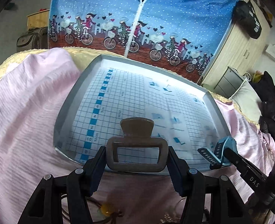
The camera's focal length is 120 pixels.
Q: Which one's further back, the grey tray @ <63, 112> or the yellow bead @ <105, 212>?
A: The grey tray is the more distant one.
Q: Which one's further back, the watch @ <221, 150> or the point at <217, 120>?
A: The point at <217, 120> is the more distant one.
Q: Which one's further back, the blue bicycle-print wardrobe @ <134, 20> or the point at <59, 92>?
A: The blue bicycle-print wardrobe @ <134, 20> is the more distant one.
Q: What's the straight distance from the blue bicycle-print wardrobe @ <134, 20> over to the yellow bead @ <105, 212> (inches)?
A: They're about 36.3 inches apart.
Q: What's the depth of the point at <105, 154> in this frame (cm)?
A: 10.2 centimetres, roughly.
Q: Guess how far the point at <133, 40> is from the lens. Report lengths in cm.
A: Somewhere near 73.9 centimetres.
